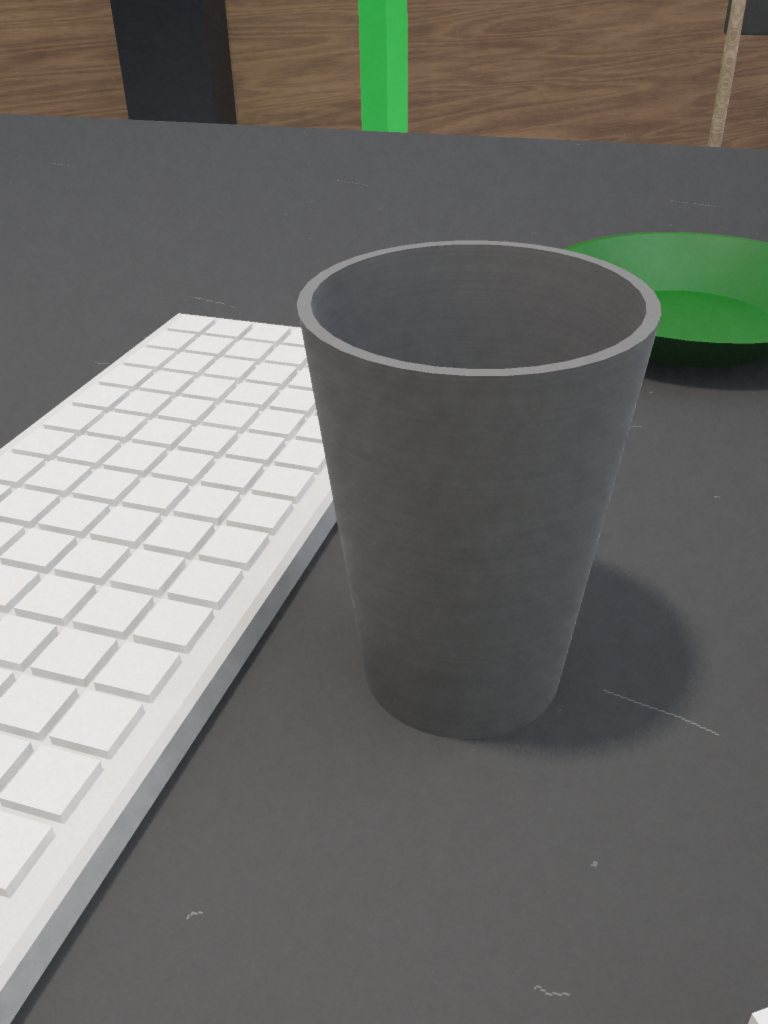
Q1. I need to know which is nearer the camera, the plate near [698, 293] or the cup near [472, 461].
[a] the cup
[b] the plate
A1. [a] the cup

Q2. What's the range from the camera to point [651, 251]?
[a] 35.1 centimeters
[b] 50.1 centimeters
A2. [b] 50.1 centimeters

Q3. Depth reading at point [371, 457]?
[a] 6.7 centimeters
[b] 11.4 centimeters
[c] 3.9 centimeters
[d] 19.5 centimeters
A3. [d] 19.5 centimeters

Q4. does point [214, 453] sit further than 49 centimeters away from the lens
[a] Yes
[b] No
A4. [b] No

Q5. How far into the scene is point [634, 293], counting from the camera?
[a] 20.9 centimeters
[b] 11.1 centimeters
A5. [a] 20.9 centimeters

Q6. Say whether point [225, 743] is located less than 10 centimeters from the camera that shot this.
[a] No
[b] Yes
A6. [a] No

